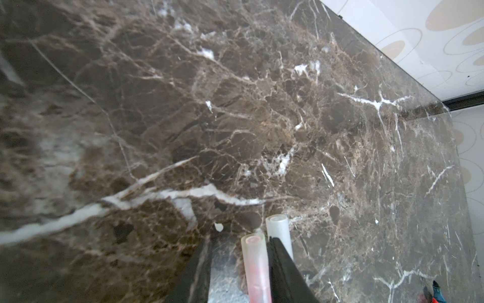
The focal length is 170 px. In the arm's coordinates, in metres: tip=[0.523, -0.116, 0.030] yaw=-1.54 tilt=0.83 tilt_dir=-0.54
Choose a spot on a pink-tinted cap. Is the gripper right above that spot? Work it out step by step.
Pink-tinted cap: pixel (255, 265)
Where the gripper would land: (228, 241)
Error right in the picture ≈ 0.015 m
Error up in the picture ≈ -0.012 m
Picture right, in the arm's axes = (cos(yaw), sin(yaw)) = (cos(-1.54), sin(-1.54)) = (0.031, -1.000)
Picture up, in the arm's axes = (-sin(yaw), cos(yaw)) = (1.000, 0.031)
Move = error right × picture right + error up × picture up = 0.015 × (0.031, -1.000) + (-0.012) × (1.000, 0.031) = (-0.012, -0.015) m
New position = tip + move = (0.523, -0.116) + (-0.012, -0.015) = (0.511, -0.131) m
Distance to move = √((-0.012)² + (-0.015)²) = 0.019 m
Lined up (within 0.02 m)? 0.019 < 0.02, so yes
